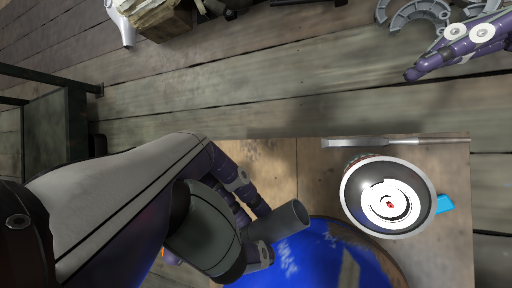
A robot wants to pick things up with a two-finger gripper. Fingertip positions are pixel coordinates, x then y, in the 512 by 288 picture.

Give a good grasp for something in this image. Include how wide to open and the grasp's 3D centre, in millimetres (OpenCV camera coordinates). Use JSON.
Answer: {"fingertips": [[336, 219], [439, 168]], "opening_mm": 90, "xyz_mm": [109, 45, 169]}

